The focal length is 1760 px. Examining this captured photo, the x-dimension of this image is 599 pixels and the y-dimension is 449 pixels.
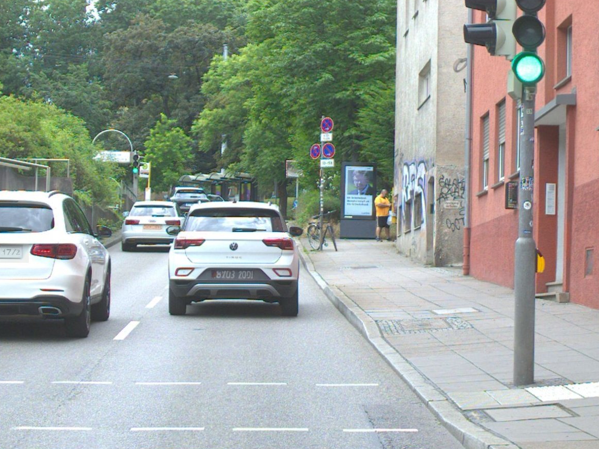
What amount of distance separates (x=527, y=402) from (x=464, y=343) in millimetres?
5187

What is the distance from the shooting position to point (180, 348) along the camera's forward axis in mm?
18155

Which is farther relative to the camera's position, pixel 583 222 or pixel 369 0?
pixel 369 0

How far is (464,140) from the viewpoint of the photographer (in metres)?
38.1

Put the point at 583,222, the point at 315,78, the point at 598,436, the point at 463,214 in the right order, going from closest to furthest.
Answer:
the point at 598,436, the point at 583,222, the point at 463,214, the point at 315,78

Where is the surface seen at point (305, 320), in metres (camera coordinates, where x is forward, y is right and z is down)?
(22.72, 0.08, 1.23)

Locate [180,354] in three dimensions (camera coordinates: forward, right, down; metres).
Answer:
(17.56, -1.19, 1.29)

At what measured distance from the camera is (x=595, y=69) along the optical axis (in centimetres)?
2221

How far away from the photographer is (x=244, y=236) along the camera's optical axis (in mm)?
22735

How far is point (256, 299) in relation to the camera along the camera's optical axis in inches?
921

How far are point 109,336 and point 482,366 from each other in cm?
543

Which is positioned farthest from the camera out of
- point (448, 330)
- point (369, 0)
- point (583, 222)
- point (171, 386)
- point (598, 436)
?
point (369, 0)

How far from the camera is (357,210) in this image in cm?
5957

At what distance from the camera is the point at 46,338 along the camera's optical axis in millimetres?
19162

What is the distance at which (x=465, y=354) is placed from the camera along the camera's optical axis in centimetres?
1677

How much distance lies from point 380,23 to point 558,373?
46.3 metres

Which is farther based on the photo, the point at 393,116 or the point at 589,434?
the point at 393,116

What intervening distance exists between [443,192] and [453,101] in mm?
2282

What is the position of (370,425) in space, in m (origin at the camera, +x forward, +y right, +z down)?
(12.10, 0.49, 1.38)

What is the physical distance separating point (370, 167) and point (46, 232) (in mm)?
41602

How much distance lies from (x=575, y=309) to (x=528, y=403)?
27.6 feet

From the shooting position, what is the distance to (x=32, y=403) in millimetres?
13156

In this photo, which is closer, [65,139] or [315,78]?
[65,139]
